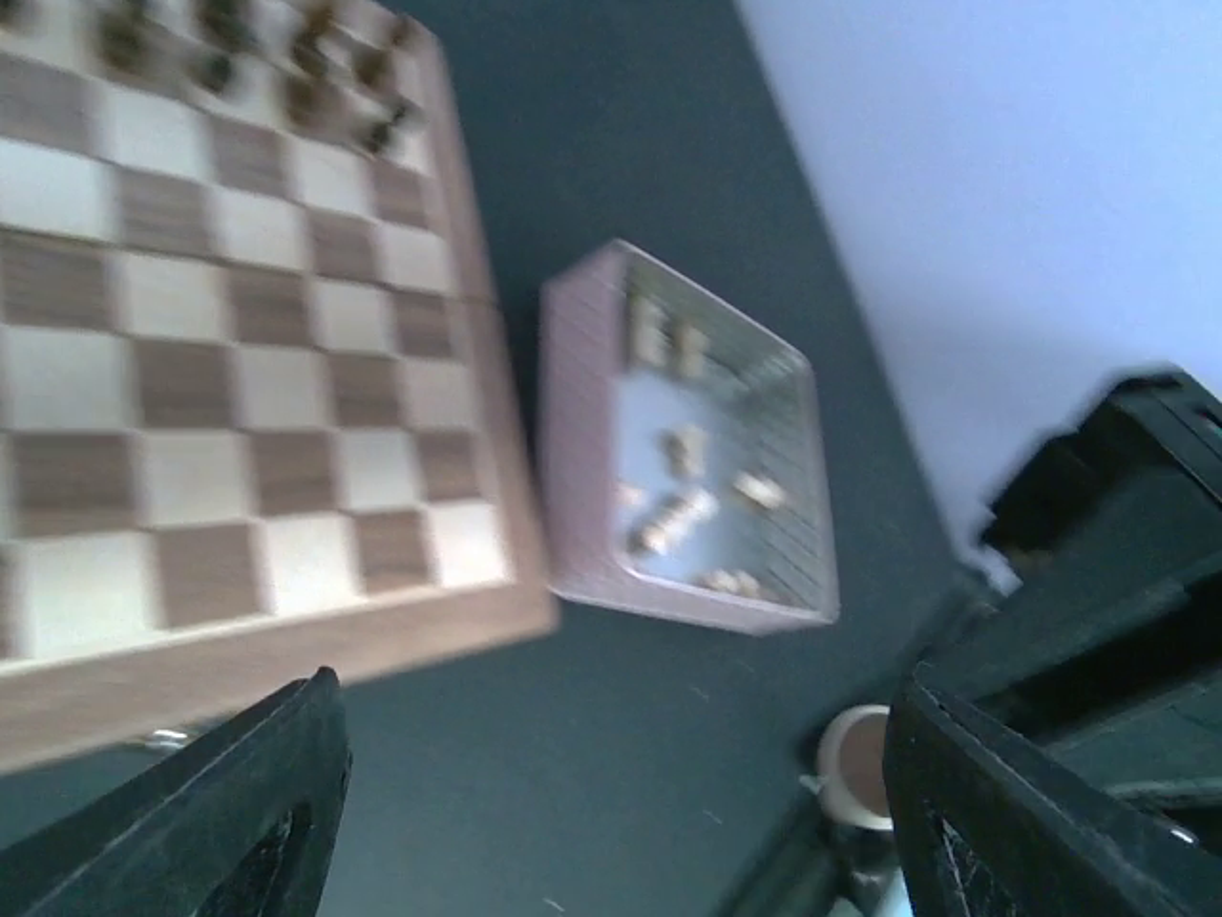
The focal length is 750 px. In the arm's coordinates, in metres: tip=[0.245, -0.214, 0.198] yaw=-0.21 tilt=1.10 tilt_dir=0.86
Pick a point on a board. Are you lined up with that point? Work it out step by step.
Board: at (264, 486)
Spot straight below the gripper: (208, 770)
Gap right in the picture ≈ -0.003 m
Gap up in the picture ≈ 0.083 m
Picture right, in the arm's axes = (cos(yaw), sin(yaw)) = (cos(-0.21), sin(-0.21)) = (0.978, -0.208)
Picture up, in the arm's axes = (-sin(yaw), cos(yaw)) = (0.208, 0.978)
Move = gap right × picture right + gap up × picture up = -0.003 × (0.978, -0.208) + 0.083 × (0.208, 0.978) = (0.014, 0.082) m
Target = tip + move = (0.245, -0.214) + (0.014, 0.082) = (0.259, -0.132) m
Distance to move = √(0.014² + 0.082²) = 0.083 m
Lined up (within 0.02 m)? 0.083 ≥ 0.02, so no
